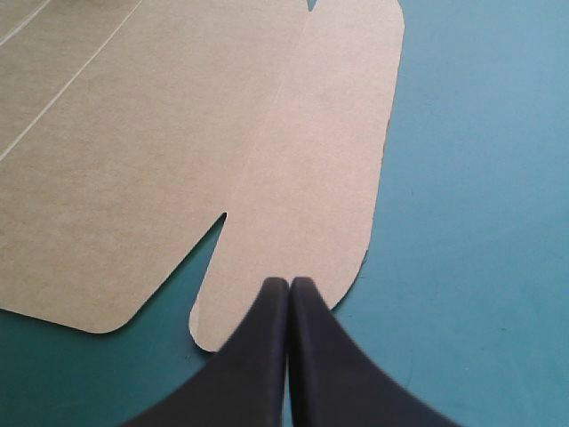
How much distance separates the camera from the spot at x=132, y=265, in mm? 279
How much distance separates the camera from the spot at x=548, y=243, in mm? 300
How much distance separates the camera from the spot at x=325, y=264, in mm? 282
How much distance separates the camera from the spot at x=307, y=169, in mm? 331
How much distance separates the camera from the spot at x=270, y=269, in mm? 279
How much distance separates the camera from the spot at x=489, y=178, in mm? 334
